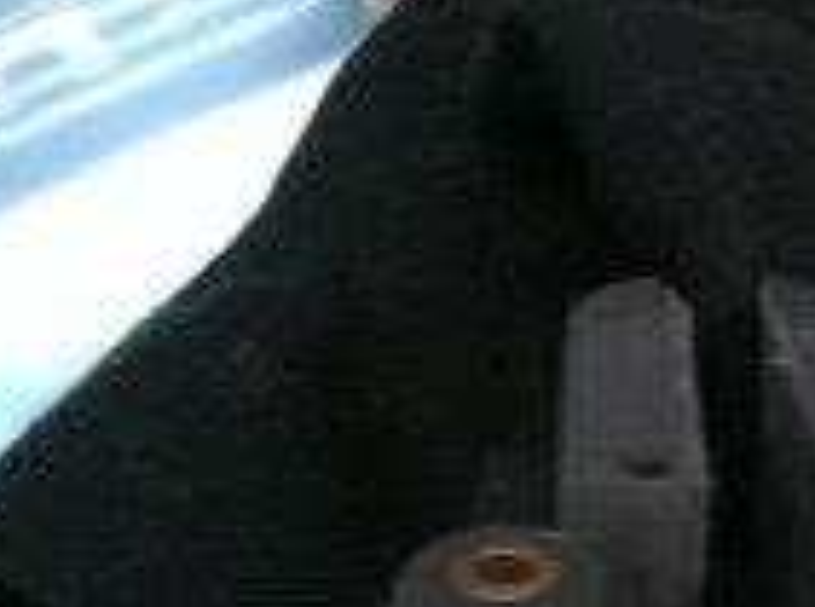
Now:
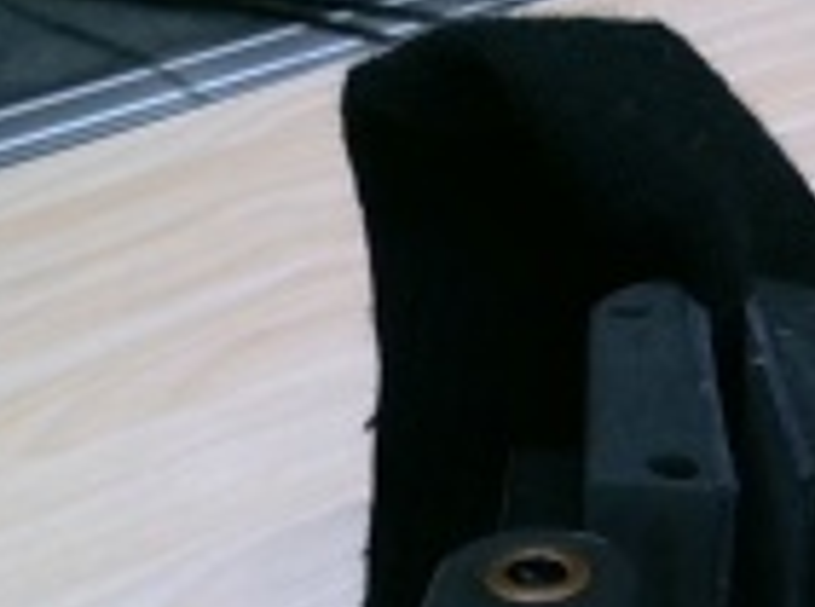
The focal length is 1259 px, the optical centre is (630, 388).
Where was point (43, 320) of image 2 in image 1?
out of view
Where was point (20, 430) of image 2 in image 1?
out of view
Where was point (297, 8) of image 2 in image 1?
out of view
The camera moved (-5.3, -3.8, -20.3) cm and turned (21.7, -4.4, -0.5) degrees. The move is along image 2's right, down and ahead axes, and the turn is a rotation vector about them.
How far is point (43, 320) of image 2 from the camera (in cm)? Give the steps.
In image 1: out of view, so can't triangulate
Depth ≈ 41.1 cm
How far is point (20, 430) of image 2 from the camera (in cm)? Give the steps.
In image 1: out of view, so can't triangulate
Depth ≈ 39.2 cm
